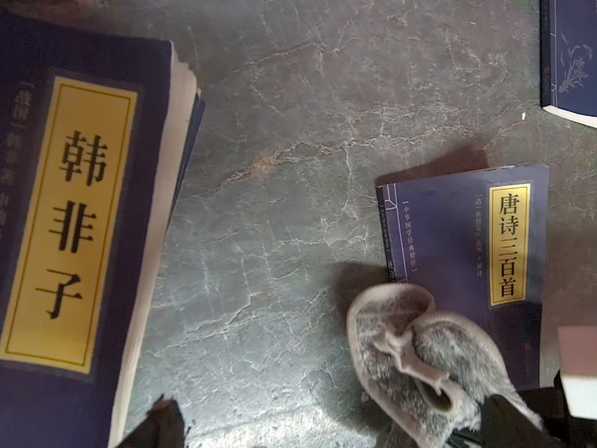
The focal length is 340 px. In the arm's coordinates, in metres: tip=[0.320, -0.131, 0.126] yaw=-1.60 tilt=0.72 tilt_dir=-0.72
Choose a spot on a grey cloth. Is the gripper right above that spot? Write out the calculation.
Grey cloth: at (413, 366)
Where the gripper would land: (235, 328)
Offset right in the picture ≈ 0.093 m
Offset up in the picture ≈ -0.022 m
Picture right, in the arm's axes = (cos(yaw), sin(yaw)) = (cos(-1.60), sin(-1.60)) = (-0.029, -1.000)
Picture up, in the arm's axes = (-sin(yaw), cos(yaw)) = (1.000, -0.029)
Move = offset right × picture right + offset up × picture up = 0.093 × (-0.029, -1.000) + (-0.022) × (1.000, -0.029) = (-0.025, -0.092) m
Goal = tip + move = (0.320, -0.131) + (-0.025, -0.092) = (0.295, -0.223) m
Length of the move = √((-0.025)² + (-0.092)²) = 0.095 m
Lined up (within 0.02 m)? 0.095 ≥ 0.02, so no
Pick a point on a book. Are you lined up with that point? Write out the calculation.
Book: at (444, 245)
Where the gripper would land: (235, 328)
Offset right in the picture ≈ 0.157 m
Offset up in the picture ≈ 0.044 m
Picture right, in the arm's axes = (cos(yaw), sin(yaw)) = (cos(-1.60), sin(-1.60)) = (-0.029, -1.000)
Picture up, in the arm's axes = (-sin(yaw), cos(yaw)) = (1.000, -0.029)
Move = offset right × picture right + offset up × picture up = 0.157 × (-0.029, -1.000) + 0.044 × (1.000, -0.029) = (0.039, -0.158) m
Goal = tip + move = (0.320, -0.131) + (0.039, -0.158) = (0.359, -0.289) m
Length of the move = √(0.039² + (-0.158)²) = 0.163 m
Lined up (within 0.02 m)? 0.163 ≥ 0.02, so no
